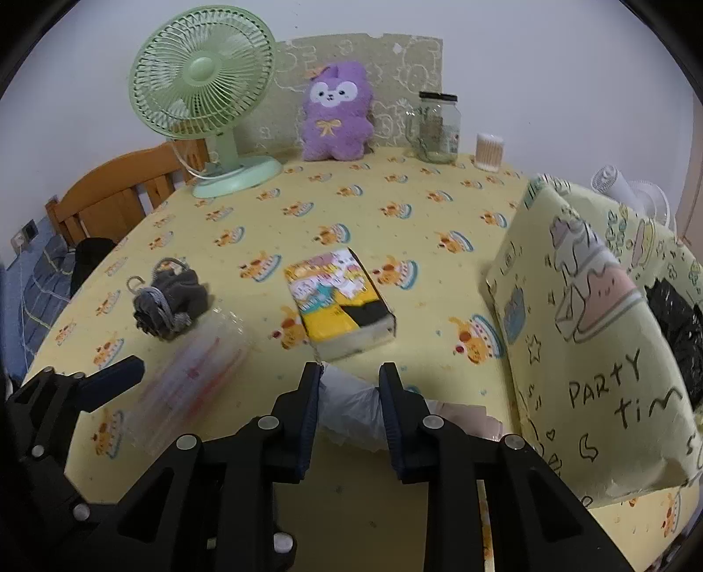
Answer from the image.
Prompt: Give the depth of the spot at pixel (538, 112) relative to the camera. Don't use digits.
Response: forty centimetres

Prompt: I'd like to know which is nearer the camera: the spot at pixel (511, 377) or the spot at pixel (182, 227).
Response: the spot at pixel (511, 377)

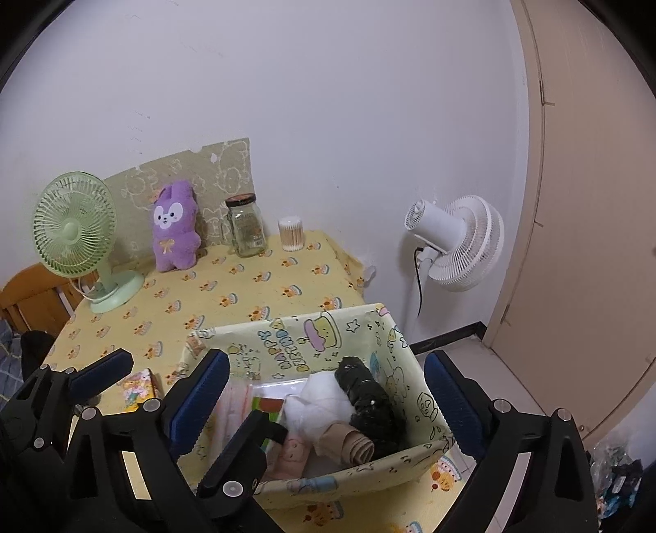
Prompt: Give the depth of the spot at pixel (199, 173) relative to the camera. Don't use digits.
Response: fifty-five centimetres

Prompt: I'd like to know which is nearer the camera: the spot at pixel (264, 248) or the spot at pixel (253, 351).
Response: the spot at pixel (253, 351)

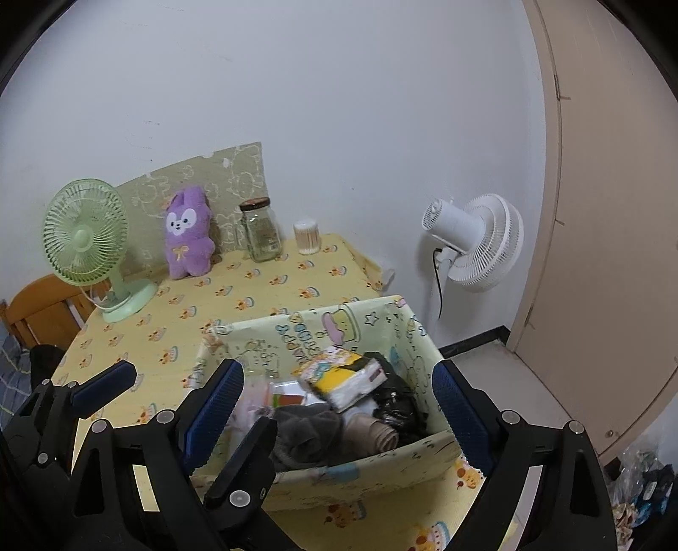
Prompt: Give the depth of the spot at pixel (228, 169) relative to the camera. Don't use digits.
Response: fifty-seven centimetres

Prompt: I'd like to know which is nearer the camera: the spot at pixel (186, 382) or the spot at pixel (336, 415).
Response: the spot at pixel (336, 415)

